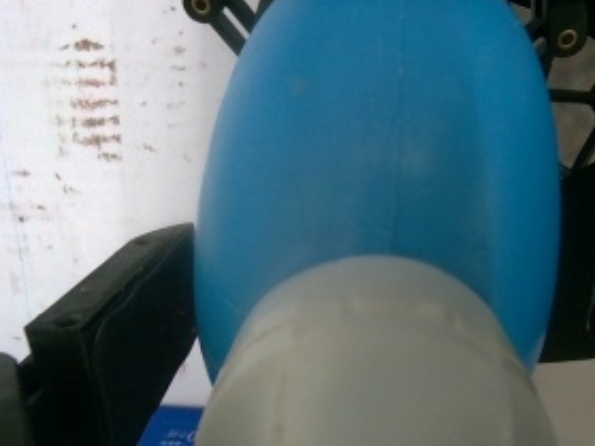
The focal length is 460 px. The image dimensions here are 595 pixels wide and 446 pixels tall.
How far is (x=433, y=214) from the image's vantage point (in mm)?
73

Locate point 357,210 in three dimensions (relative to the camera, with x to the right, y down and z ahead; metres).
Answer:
(0.010, -0.002, 0.073)

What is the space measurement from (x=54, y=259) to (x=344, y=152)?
0.320 metres

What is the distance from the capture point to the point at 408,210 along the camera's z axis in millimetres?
73

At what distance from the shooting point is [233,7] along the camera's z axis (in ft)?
0.561

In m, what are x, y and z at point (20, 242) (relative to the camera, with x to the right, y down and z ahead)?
(-0.188, 0.013, 0.337)

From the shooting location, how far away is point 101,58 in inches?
11.95

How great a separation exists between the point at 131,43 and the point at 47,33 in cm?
4.9

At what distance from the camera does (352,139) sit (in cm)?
7.5

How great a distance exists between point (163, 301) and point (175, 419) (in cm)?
31.7

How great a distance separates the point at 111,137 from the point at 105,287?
265mm

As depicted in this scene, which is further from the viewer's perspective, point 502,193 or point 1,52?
point 1,52

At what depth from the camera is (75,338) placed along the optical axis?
0.065 meters

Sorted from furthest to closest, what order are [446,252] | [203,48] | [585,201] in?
[585,201], [203,48], [446,252]

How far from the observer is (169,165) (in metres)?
0.321

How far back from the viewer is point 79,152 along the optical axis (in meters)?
0.320

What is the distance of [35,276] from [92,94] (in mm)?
134

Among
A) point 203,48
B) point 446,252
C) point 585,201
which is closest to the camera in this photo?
point 446,252

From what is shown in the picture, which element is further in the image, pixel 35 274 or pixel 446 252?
pixel 35 274

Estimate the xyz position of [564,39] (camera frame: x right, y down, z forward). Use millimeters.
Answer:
(86, -60, 140)

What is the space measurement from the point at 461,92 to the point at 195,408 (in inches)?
14.05

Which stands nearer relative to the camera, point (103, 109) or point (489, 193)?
point (489, 193)

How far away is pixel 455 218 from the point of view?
73mm
